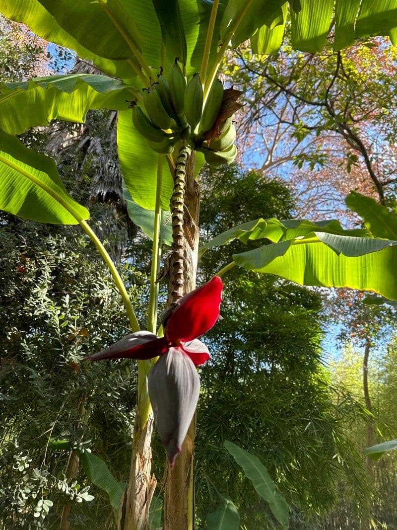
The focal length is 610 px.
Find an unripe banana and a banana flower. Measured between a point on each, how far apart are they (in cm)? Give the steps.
Unripe banana: at (193, 101), depth ≈ 154.7 cm
Banana flower: at (174, 360), depth ≈ 111.5 cm
Offset across the image ≈ 59.2 cm
Depth offset = 154.7 − 111.5 = 43.2 cm
Total distance = √(offset across the image² + depth offset²) = √(59.2² + 43.2²) = 73.3 cm
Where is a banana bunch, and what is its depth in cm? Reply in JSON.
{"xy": [185, 117], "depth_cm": 161.0}
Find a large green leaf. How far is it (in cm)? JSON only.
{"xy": [279, 231], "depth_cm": 239.4}
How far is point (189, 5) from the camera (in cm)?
212.6
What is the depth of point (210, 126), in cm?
157.5
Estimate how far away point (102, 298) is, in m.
3.433
